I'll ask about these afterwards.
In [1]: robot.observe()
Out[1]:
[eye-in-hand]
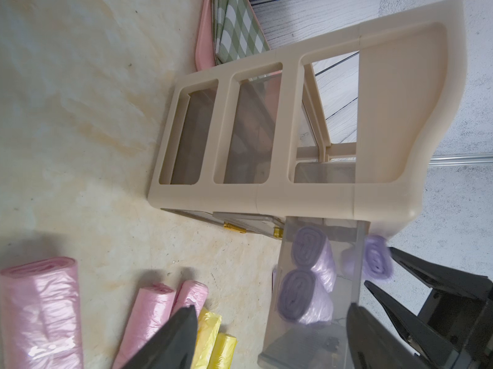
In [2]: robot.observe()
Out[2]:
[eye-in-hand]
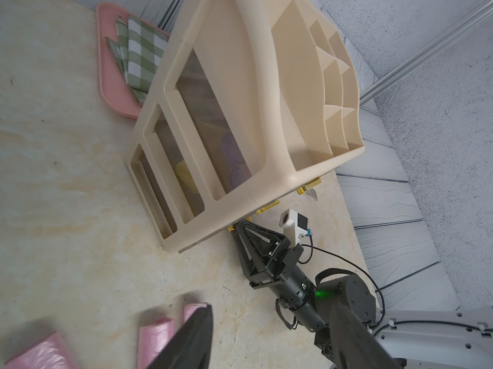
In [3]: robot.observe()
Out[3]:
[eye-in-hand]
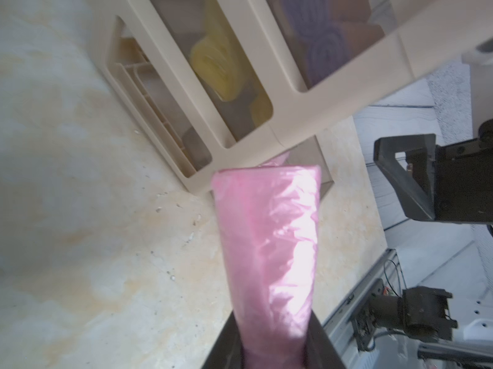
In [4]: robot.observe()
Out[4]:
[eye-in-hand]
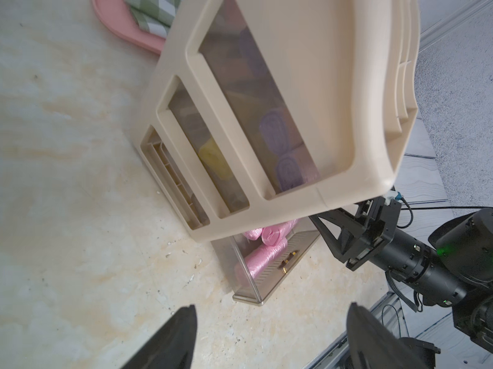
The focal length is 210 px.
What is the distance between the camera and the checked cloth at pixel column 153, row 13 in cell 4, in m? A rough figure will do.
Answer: Approx. 0.33 m.
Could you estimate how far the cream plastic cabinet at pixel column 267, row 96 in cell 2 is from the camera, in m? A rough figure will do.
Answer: Approx. 0.12 m.
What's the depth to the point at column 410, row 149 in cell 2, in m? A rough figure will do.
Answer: Approx. 0.66 m.
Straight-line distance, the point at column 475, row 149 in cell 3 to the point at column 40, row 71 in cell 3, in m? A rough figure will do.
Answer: Approx. 0.34 m.
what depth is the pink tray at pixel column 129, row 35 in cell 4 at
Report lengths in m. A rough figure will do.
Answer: Approx. 0.31 m.
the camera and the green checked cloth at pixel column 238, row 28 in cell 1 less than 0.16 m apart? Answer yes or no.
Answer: No.
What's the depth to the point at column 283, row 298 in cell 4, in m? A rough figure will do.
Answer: Approx. 0.36 m.
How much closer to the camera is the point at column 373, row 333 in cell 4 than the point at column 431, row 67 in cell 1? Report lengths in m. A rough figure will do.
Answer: 0.07 m.
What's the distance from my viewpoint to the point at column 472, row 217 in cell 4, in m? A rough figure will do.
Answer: Approx. 0.19 m.
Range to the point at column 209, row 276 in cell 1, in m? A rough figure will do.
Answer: Approx. 0.34 m.
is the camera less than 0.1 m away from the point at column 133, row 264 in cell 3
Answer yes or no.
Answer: No.
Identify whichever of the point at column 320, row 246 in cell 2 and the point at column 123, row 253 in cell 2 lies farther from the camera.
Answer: The point at column 320, row 246 in cell 2.
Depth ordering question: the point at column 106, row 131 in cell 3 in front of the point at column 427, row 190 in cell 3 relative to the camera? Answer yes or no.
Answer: No.
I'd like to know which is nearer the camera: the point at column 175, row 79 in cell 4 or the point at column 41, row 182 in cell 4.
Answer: The point at column 175, row 79 in cell 4.
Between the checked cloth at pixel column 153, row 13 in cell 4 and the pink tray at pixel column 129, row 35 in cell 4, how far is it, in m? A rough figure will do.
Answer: Approx. 0.06 m.
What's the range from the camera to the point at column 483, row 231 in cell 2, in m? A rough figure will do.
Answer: Approx. 0.51 m.
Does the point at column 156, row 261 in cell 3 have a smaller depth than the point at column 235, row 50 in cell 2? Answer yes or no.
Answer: No.
